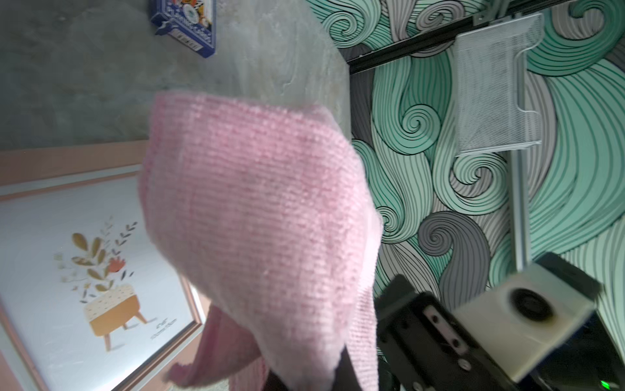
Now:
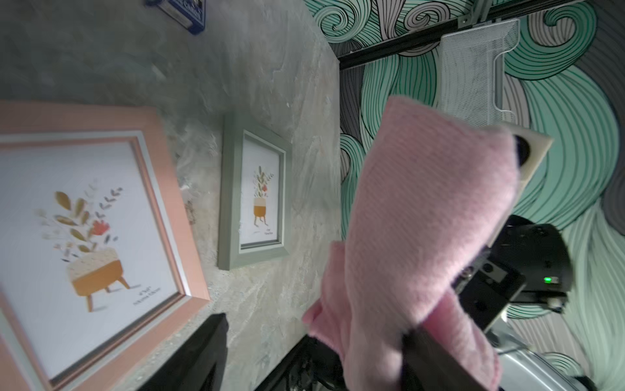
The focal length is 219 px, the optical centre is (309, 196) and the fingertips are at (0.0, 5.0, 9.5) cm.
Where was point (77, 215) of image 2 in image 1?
[93, 255]
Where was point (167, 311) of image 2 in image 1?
[184, 342]
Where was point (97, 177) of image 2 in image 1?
[112, 215]
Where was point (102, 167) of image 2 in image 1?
[116, 204]
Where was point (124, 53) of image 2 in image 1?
[137, 84]
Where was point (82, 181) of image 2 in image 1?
[97, 220]
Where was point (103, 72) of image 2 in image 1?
[116, 106]
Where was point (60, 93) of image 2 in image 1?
[75, 132]
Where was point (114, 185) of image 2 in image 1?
[128, 220]
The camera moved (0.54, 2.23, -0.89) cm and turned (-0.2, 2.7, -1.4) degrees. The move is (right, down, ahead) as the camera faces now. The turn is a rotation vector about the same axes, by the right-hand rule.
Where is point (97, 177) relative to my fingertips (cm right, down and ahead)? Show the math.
In image 1: (112, 215)
Lens distortion: small, but non-square pixels can throw off triangulation
Estimated depth ≈ 17.1 cm
Right of the camera = (x - centre x) × depth / focal length = (97 - 309) × 17.1 / 219 = -16.6 cm
Down from the camera = (y - centre y) × depth / focal length = (177 - 196) × 17.1 / 219 = -1.5 cm
Offset = (right, down, depth) - fingertips = (-16.6, -1.5, 17.1) - (0.0, 5.0, 9.5) = (-16.6, -6.5, 7.6) cm
Between the fingers? no
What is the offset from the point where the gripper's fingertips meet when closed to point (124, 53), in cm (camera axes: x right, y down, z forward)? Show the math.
In image 1: (137, 84)
Lens distortion: small, but non-square pixels can throw off triangulation
Estimated depth ≈ 19.3 cm
Right of the camera ≈ -16.3 cm
Down from the camera ≈ -11.9 cm
Offset = (right, down, depth) - fingertips = (-16.3, -11.9, 19.3) - (0.0, 5.0, 9.5) = (-16.3, -16.9, 9.8) cm
Between the fingers? no
